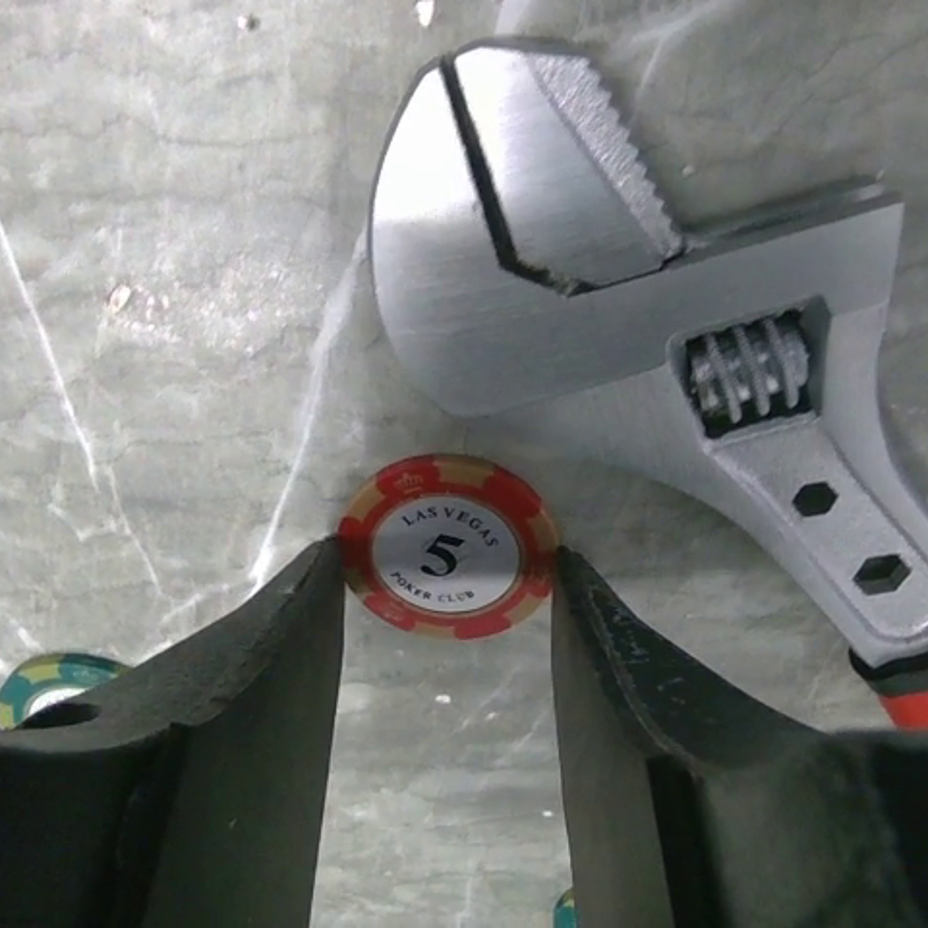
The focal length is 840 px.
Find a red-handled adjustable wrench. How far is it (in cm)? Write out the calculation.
Position in the image: (662, 347)
Opposite edges: (701, 497), (902, 208)
Apparent size = √((902 − 701)² + (497 − 208)²) = 352 px
True size ≈ 4.9 cm
Depth = focal length × true size ÷ apparent size = 840 × 4.9 ÷ 352 = 11.7 cm
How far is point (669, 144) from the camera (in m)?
0.113
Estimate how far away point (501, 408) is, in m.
0.118
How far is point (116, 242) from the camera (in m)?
0.123
